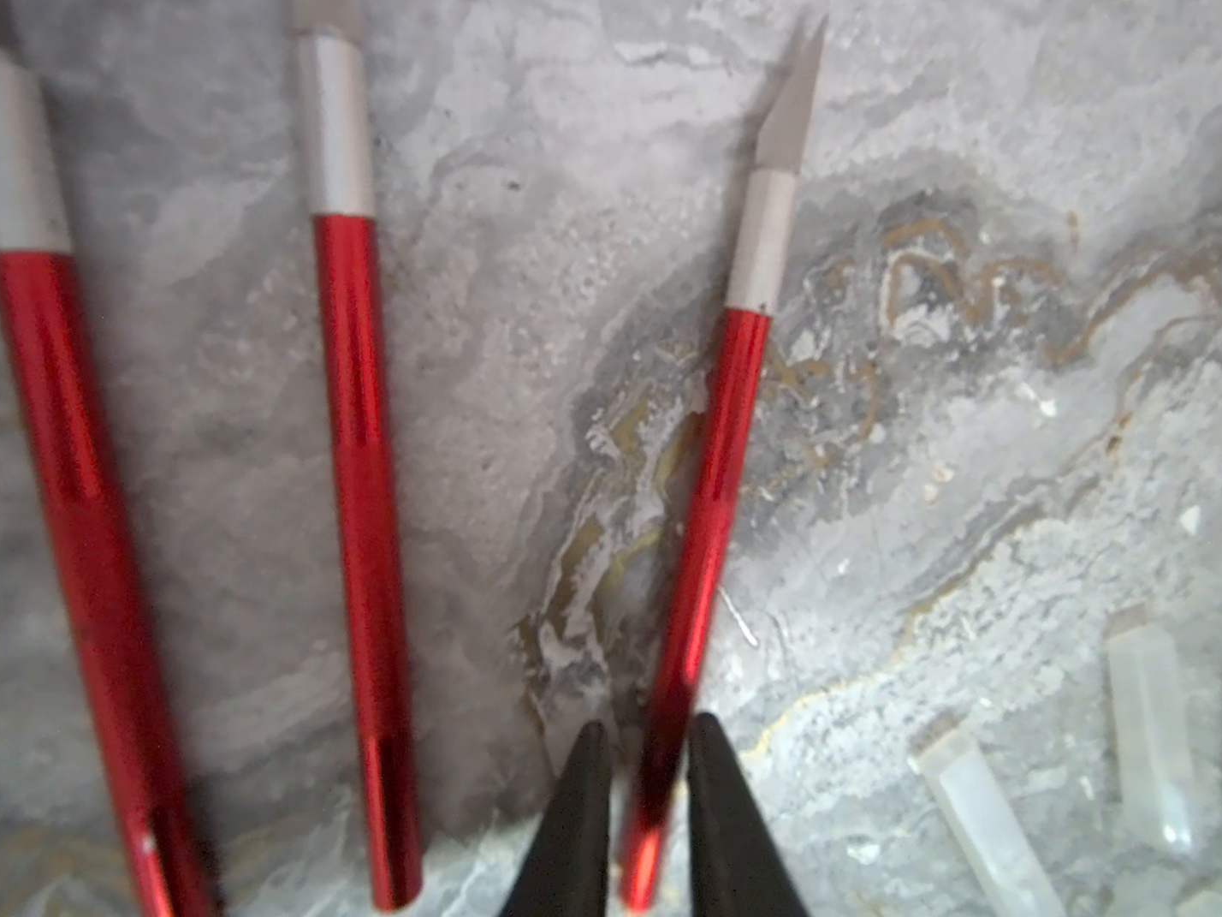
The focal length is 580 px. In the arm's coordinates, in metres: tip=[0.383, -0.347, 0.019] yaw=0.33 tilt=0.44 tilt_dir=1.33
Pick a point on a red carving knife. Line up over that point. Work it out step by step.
Red carving knife: at (11, 187)
Going straight down, the gripper lands at: (651, 741)
Offset right in the picture ~ -0.076 m
Offset up in the picture ~ 0.079 m
Picture right, in the arm's axes = (cos(yaw), sin(yaw)) = (cos(0.33), sin(0.33)) = (0.946, 0.324)
Picture up, in the arm's axes = (-sin(yaw), cos(yaw)) = (-0.324, 0.946)
Move = offset right * picture right + offset up * picture up = -0.076 * (0.946, 0.324) + 0.079 * (-0.324, 0.946) = (-0.097, 0.050) m
New position = tip + move = (0.383, -0.347) + (-0.097, 0.050) = (0.286, -0.297) m
Length of the move = sqrt((-0.097)**2 + 0.050**2) = 0.109 m
Lined up before moving (within 0.02 m)? 0.109 >= 0.02, so no
